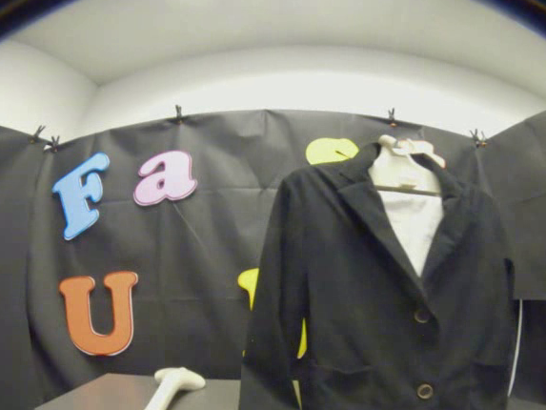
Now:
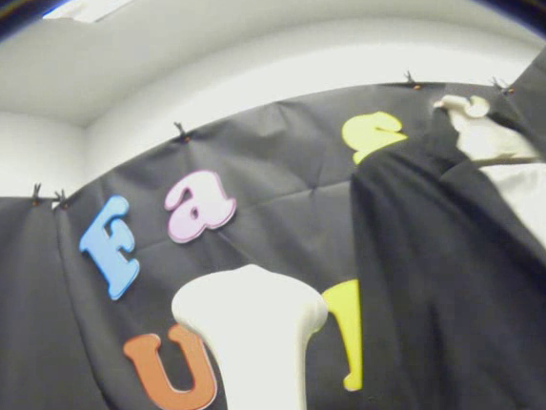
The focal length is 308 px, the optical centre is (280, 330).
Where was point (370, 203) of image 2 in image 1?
[287, 200]
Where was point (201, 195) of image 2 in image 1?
[172, 171]
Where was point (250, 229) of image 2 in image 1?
[200, 207]
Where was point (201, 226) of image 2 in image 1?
[162, 196]
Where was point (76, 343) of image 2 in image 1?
[21, 274]
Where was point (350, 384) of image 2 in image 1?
hidden
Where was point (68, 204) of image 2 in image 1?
[58, 149]
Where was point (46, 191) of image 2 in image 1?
[46, 133]
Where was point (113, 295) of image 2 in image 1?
[67, 235]
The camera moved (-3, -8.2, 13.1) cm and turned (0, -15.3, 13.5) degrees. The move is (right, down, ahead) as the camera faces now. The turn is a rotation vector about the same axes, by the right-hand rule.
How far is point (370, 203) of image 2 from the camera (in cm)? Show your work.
In image 1: (287, 200)
Lens distortion: too large to triangulate
Estimated depth ≈ 32.3 cm
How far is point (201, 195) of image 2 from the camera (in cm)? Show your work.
In image 1: (172, 171)
Lens distortion: too large to triangulate
Estimated depth ≈ 74.9 cm
